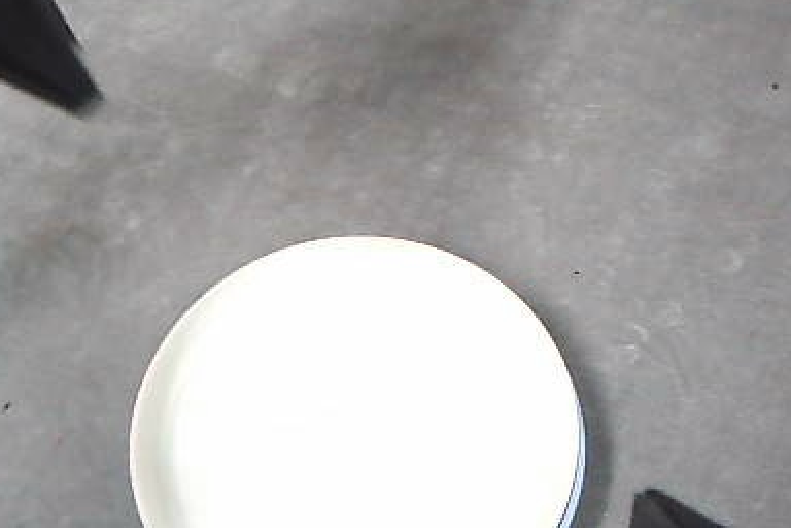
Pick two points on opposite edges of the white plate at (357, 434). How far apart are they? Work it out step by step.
Physical size ~ 20.9 cm
Edge pixels: (132, 449), (581, 449)
Size in the image = 581 - 132 = 449 px
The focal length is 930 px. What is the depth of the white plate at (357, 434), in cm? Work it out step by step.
Distance from the camera = focal length * physical size / size in the image = 930 * 20.9 / 449 = 43.3 cm
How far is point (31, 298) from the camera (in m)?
0.550
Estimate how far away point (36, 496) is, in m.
0.471
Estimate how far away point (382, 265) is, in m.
0.478
